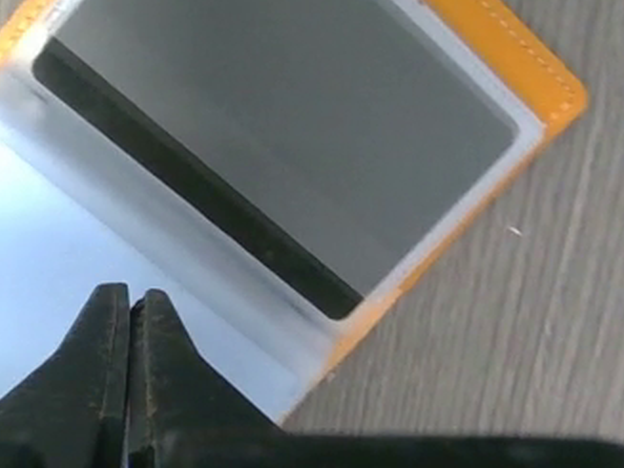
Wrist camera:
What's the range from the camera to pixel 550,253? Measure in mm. I'd estimate 203 millimeters.
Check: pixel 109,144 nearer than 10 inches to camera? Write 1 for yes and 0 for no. 1
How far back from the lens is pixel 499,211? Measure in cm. Around 19.7 centimeters.
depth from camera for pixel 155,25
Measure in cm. Close to 15.6 centimeters.
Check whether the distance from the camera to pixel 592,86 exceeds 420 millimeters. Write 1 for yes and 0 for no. 0
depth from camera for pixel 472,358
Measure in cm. Approximately 20.6 centimeters.
